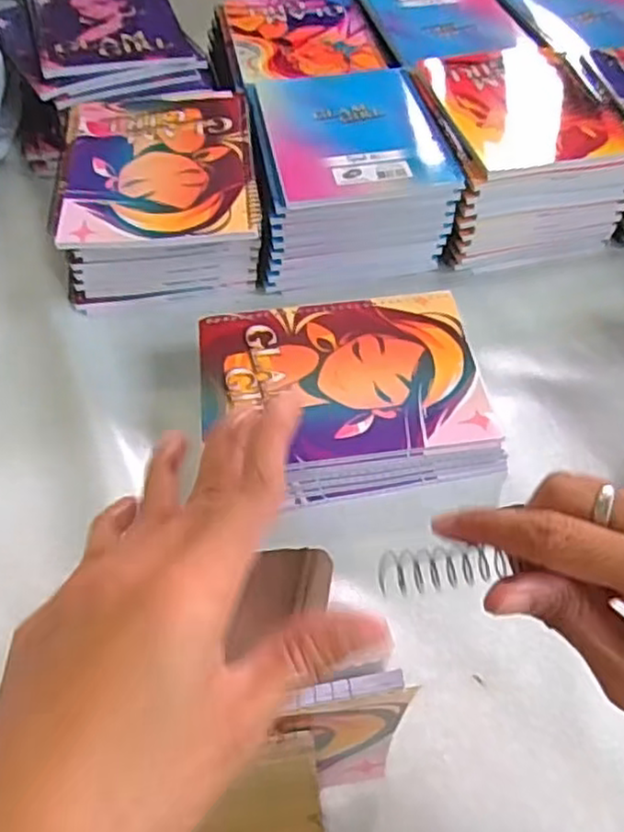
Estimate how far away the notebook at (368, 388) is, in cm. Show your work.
Endpoints: (200, 398), (478, 369)
Physical size ≈ 20.0 cm
Apparent size = √((478 − 200)² + (398 − 369)²) = 280 px
Focal length ≈ 700 px
Depth = focal length × physical size ÷ apparent size = 700 × 20.0 ÷ 280 = 50.0 cm
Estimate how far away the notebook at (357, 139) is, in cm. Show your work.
Endpoints: (254, 85), (458, 199)
Physical size ≈ 20.8 cm
Apparent size = √((458 − 254)² + (199 − 85)²) = 234 px
Depth = focal length × physical size ÷ apparent size = 700 × 20.8 ÷ 234 = 62.2 cm
